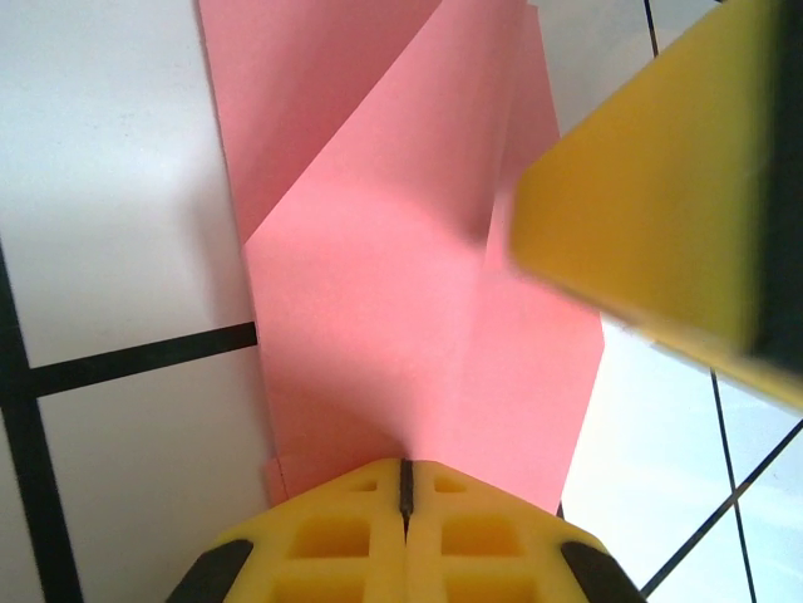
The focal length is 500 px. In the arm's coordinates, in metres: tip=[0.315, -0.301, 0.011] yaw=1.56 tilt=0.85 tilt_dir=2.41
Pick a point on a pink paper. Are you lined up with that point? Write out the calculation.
Pink paper: pixel (408, 344)
Where the gripper would land if it went straight down: (391, 480)
Offset right in the picture: about -0.002 m
Offset up in the picture: about 0.026 m
Picture right, in the arm's axes = (cos(yaw), sin(yaw)) = (cos(1.56), sin(1.56)) = (0.011, 1.000)
Picture up, in the arm's axes = (-sin(yaw), cos(yaw)) = (-1.000, 0.011)
Move = offset right * picture right + offset up * picture up = -0.002 * (0.011, 1.000) + 0.026 * (-1.000, 0.011) = (-0.026, -0.002) m
Goal = tip + move = (0.315, -0.301) + (-0.026, -0.002) = (0.289, -0.303) m
Distance to move = sqrt((-0.026)^2 + (-0.002)^2) = 0.026 m
Lined up (within 0.02 m)? 0.026 >= 0.02, so no
